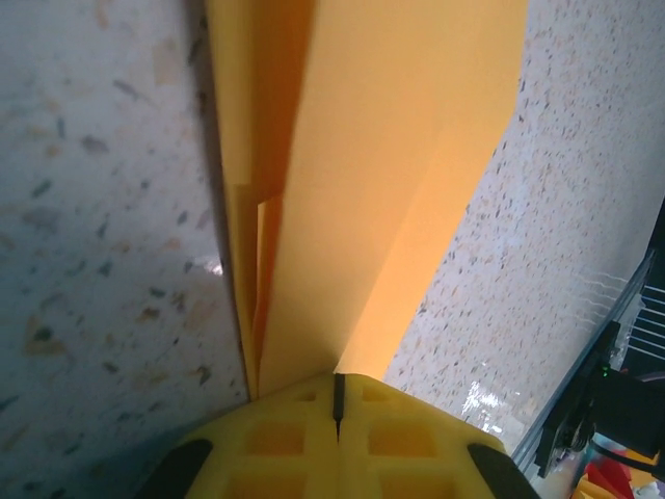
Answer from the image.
The point at (455, 176) and the point at (529, 178): how much farther off is the second one? Answer in cm. Digits only.
4.6
Straight-line distance, the point at (167, 339) to the point at (362, 431)? Answer in cm. Digits only.
3.4
How far does the point at (326, 384) sit from the point at (434, 179)? Answer in cm. Digits only.
5.2
What's the depth to the point at (149, 138)? Answer in cm. Digits only.
5.1
Measure the point at (455, 176) to the point at (529, 178), straight line. Answer in cm. Digits only.
6.2
Along the viewing direction, how far away is the point at (362, 431)? Answer in cm. Digits only.
6.5
Would you say the point at (167, 339) is behind the point at (434, 179), depth-wise, from the camera's view? True or false?
False
From the viewpoint of this shot, is the point at (326, 384) under 18 cm away? True or false?
True
